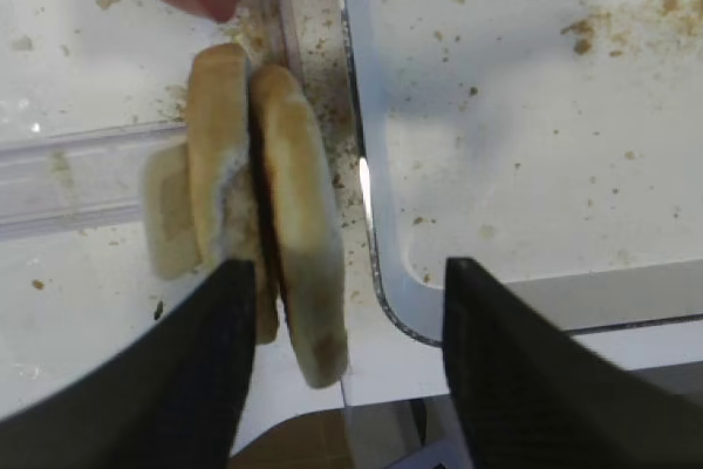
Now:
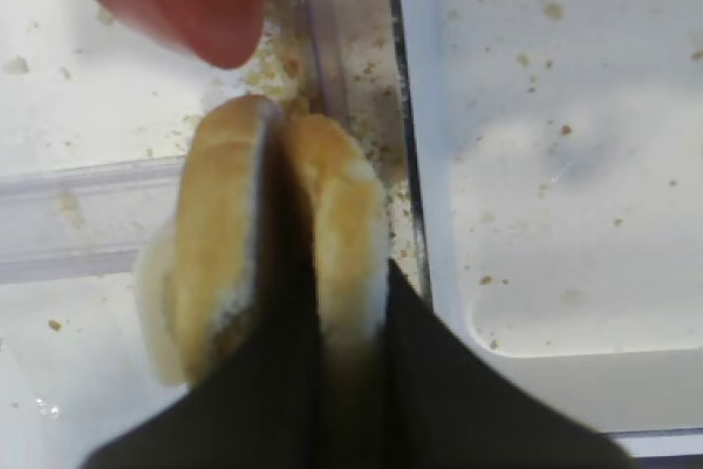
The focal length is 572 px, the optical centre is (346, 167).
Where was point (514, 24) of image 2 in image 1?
[430, 7]
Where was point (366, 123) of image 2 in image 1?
[318, 90]
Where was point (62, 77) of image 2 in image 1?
[62, 54]
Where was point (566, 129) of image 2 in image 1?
[473, 90]
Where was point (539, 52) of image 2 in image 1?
[450, 29]
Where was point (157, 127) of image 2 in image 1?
[143, 95]
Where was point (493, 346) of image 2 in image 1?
[426, 280]
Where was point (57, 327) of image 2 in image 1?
[41, 286]
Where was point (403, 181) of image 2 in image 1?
[349, 138]
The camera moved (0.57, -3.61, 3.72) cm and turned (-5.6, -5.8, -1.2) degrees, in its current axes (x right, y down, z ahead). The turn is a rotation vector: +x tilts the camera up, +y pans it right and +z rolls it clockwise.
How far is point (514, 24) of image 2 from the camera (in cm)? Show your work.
Match in image 1: (430, 7)
Lens distortion: small
Without the rotation = (430, 7) rotated by (5.6, 5.8, 1.2) degrees = (498, -57)
Parallax in y = -57 - 24 = -81 px
Pixels from centre = -57 - 167 = -224 px
Depth = (focal length * move down - pixels from centre * move ahead) / parallax = (572 * (-3.61) - (-224) * 3.72) / (-81) = (-2064.92 - (-833.28)) / (-81) = -1231.64 / (-81) = 15.2 cm
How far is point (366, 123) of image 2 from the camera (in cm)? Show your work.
Match in image 1: (318, 90)
Lens distortion: small
Without the rotation = (318, 90) rotated by (5.6, 5.8, 1.2) degrees = (378, 32)
Parallax in y = 32 - 123 = -91 px
Pixels from centre = 32 - 167 = -135 px
Depth = (focal length * move down - pixels from centre * move ahead) / parallax = (572 * (-3.61) - (-135) * 3.72) / (-91) = (-2064.92 - (-502.2)) / (-91) = -1562.72 / (-91) = 17.2 cm
